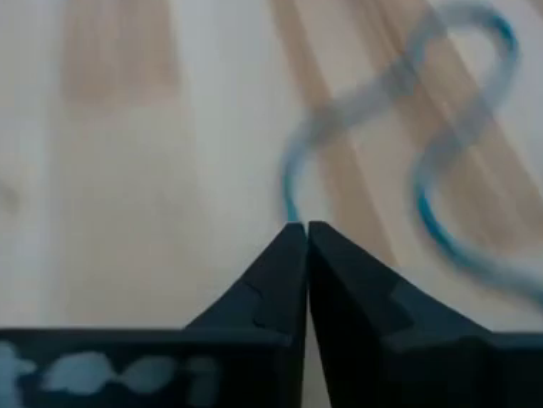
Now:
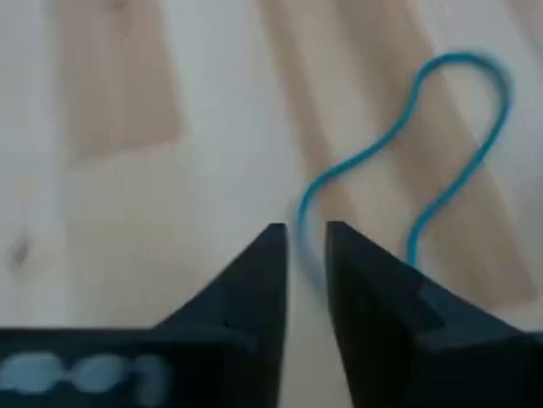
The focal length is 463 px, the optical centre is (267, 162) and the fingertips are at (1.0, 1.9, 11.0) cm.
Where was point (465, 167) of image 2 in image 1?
[473, 113]
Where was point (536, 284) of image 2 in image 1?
out of view
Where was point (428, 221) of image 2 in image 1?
[441, 171]
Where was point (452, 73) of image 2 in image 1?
[455, 28]
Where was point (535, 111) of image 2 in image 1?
out of view
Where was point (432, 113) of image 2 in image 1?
[437, 64]
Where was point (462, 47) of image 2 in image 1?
[464, 3]
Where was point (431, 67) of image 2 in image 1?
[432, 22]
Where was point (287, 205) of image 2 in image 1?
[282, 140]
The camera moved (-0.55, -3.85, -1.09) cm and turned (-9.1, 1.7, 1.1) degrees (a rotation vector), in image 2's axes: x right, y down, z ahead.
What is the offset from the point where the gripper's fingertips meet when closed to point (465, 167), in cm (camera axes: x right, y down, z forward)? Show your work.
Match in image 1: (473, 113)
Lens distortion: small
Corrected for the turn = (473, 113) rotated by (9.1, -1.7, -1.1) degrees = (461, 34)
Disparity in y = 34 - 167 = -133 px
Pixels from centre = 34 - 162 = -128 px
Depth = (focal length * move down - pixels from centre * move ahead) / disparity = (463 * (-3.85) - (-128) * (-1.09)) / (-133) = (-1782.55 - 139.52) / (-133) = -1922.07 / (-133) = 14.5 cm
Right of the camera = (x - centre x) * depth / focal length = (465 - 267) * 14.5 / 463 = 6.2 cm
Down from the camera = (y - centre y) * depth / focal length = (167 - 162) * 14.5 / 463 = 0.2 cm
From the fingertips = (right, down, depth) - fingertips = (6.2, 0.2, 14.5) - (1.0, 1.9, 11.0) = (5.2, -1.7, 3.5) cm
Would the fingertips close on that exact spot? no
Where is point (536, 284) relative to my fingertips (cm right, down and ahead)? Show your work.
Match in image 1: out of view, so can't triangulate
Depth by eye ~ 13.2 cm
Right of the camera = (x - centre x) * depth / focal length = (536 - 267) * 13.2 / 463 = 7.7 cm
Down from the camera = (y - centre y) * depth / focal length = (284 - 162) * 13.2 / 463 = 3.5 cm
From the fingertips = (right, down, depth) - fingertips = (7.7, 3.5, 13.2) - (1.0, 1.9, 11.0) = (6.7, 1.6, 2.2) cm
Would the fingertips close on that exact spot? no
